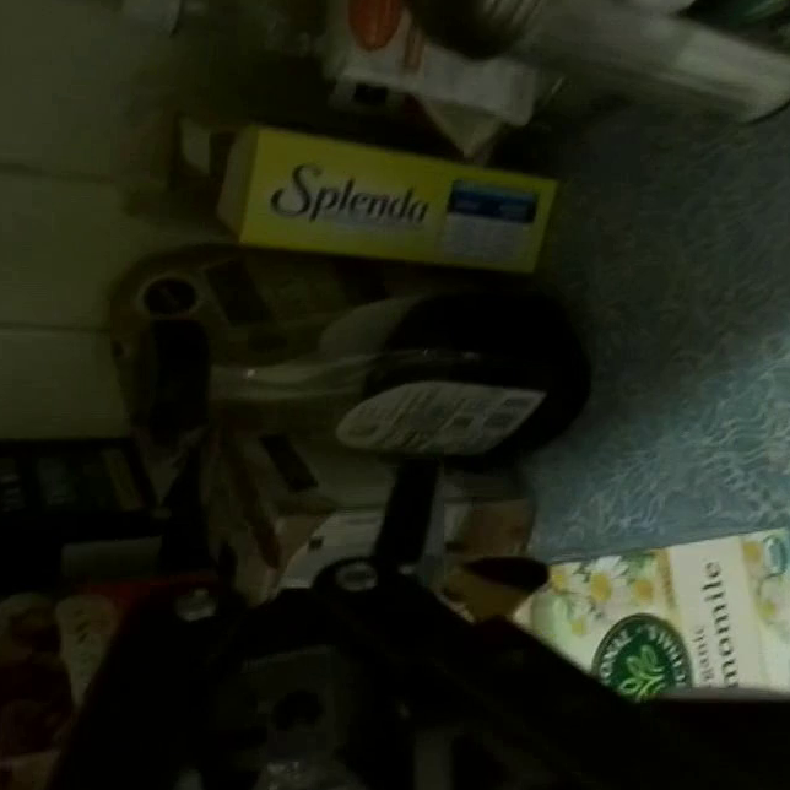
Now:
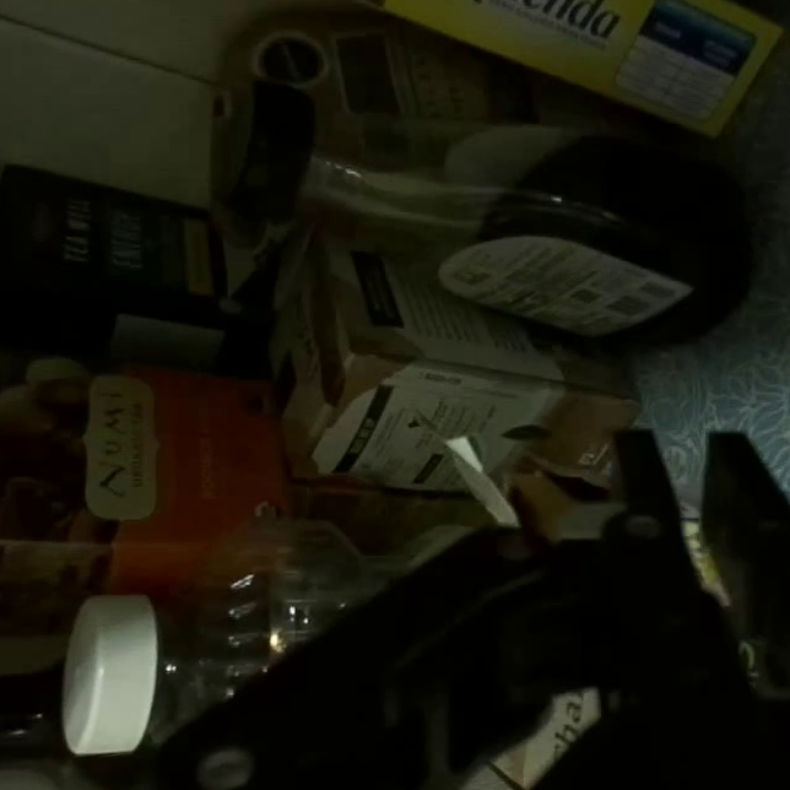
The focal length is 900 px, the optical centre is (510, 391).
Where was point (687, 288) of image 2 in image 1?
[541, 395]
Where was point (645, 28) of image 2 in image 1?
[451, 207]
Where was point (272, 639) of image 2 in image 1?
hidden
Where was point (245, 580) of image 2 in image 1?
hidden
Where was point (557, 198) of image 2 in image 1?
[423, 351]
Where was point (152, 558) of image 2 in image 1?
hidden
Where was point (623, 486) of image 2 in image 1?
on the gripper
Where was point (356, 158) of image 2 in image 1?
[245, 361]
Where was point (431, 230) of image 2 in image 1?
[322, 400]
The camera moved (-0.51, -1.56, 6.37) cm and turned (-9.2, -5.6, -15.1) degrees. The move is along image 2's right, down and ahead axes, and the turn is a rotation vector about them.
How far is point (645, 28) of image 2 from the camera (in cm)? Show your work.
Match in image 1: (451, 207)
Lens distortion: small
Corrected for the turn = (451, 207) rotated by (9.2, 5.6, 15.1) degrees = (610, 53)
Shift in x = 610 - 645 = -35 px
Pixels from centre = 610 - 510 = 100 px
Depth = (focal length · move right - pixels from centre · move ahead) / shift = (900 · (-0.51) - 100 · 6.37) / (-35) = (-459 - 637) / (-35) = -1096 / (-35) = 31.3 cm
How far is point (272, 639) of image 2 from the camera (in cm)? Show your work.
Match in image 1: hidden, so can't triangulate
Estimated depth ≈ 23.9 cm
